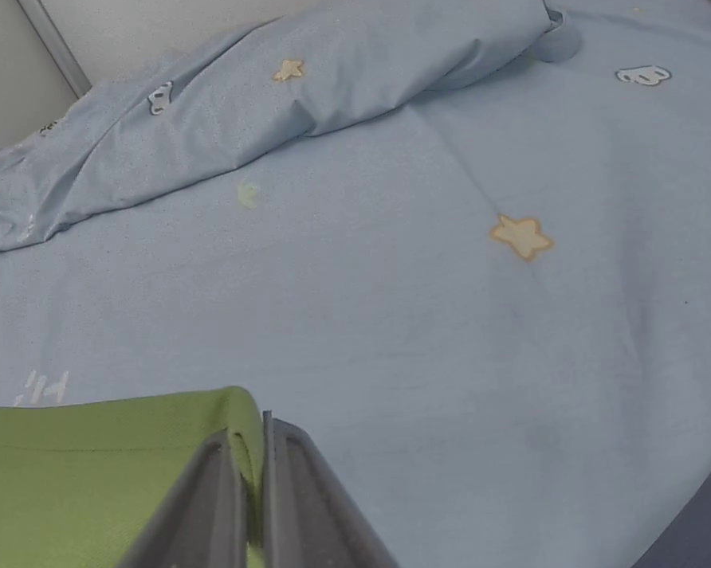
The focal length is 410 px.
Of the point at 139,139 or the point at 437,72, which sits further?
the point at 139,139

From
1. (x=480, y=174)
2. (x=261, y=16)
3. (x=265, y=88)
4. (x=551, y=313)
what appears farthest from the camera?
(x=261, y=16)

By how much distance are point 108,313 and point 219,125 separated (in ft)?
0.714

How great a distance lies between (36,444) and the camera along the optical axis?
16.4cm

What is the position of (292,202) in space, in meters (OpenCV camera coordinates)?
(-0.049, -0.064, 0.321)

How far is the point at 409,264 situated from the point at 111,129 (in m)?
0.401

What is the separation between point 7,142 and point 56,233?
90.1 cm

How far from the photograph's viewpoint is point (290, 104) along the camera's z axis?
36.1 centimetres

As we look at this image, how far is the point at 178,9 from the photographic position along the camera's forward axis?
3.523 ft

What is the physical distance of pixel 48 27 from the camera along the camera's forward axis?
3.291ft

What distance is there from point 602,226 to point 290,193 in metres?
0.226

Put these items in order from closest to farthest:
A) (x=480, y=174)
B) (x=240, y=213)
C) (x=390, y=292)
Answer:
(x=390, y=292), (x=480, y=174), (x=240, y=213)

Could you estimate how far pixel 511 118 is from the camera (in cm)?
32.1

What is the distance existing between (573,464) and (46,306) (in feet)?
1.296

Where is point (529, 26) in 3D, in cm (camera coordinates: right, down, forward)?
(17.4, -22.6, 33.6)

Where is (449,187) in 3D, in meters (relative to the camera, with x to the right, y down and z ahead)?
(0.067, -0.064, 0.285)

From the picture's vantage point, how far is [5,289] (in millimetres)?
343

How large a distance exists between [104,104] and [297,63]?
33.4 centimetres

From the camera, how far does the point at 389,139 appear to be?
348mm

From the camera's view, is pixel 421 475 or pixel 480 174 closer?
pixel 421 475

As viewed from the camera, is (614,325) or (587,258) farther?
(587,258)

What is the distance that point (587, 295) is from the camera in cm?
20.7

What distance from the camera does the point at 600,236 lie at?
226mm
